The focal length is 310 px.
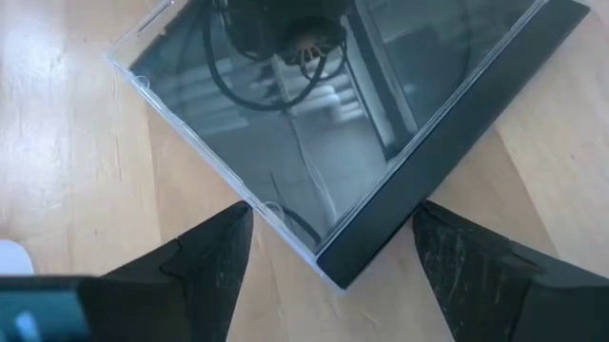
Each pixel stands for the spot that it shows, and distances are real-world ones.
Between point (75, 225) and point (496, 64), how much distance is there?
19.5cm

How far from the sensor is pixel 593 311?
46mm

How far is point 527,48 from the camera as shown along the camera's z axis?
0.11 m

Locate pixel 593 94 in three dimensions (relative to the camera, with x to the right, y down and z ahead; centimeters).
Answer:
(10.0, -2.7, 10.6)

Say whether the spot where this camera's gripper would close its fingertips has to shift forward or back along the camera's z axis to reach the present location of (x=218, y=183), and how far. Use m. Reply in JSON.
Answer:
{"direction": "forward", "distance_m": 0.024}

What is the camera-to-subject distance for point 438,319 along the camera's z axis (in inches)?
4.02

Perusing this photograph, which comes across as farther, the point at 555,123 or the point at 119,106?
the point at 119,106

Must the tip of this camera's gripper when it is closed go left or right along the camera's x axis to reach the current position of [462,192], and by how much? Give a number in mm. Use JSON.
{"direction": "right", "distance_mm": 46}

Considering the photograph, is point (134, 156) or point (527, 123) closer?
point (527, 123)

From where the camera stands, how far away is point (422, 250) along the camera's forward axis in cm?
9.9

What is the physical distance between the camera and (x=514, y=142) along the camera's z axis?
0.358ft

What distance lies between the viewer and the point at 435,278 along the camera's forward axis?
91 mm

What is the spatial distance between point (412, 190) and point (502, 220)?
0.03m

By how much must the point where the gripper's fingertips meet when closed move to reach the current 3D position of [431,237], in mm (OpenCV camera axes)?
(27, 1, -17)

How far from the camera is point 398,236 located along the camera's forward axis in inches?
4.40

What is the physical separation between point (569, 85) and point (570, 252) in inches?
2.31

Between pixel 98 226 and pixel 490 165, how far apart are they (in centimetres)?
16.9

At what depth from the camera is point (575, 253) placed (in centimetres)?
9.7

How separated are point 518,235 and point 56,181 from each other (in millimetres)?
206

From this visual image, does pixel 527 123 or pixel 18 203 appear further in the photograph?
pixel 18 203

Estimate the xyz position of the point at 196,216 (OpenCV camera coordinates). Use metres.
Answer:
(-0.046, 0.019, 0.132)

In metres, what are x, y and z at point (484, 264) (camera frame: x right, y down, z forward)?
(0.041, 0.021, 0.069)

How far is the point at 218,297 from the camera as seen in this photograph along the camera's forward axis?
7.7 centimetres

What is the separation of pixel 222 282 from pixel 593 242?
0.373 feet

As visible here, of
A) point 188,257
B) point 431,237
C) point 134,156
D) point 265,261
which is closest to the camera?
point 188,257

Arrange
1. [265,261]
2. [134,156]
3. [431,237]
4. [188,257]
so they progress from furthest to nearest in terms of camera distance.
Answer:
[134,156] > [265,261] > [431,237] > [188,257]

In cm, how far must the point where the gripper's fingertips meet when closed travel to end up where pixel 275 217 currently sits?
2.3
